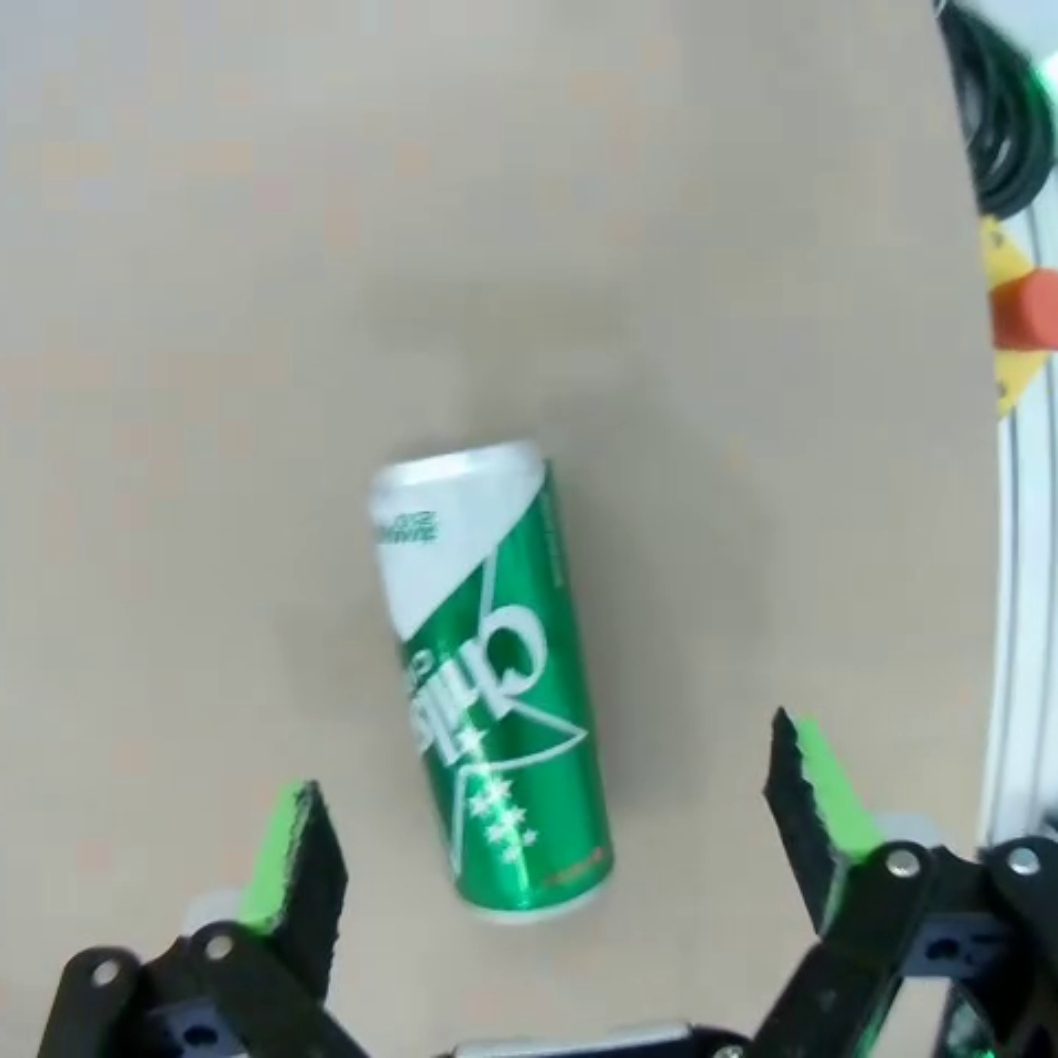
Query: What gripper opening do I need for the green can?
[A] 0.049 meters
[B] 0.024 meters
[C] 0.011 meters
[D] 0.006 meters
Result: [A]
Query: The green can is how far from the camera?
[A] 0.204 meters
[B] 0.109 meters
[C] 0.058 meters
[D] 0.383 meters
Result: [A]
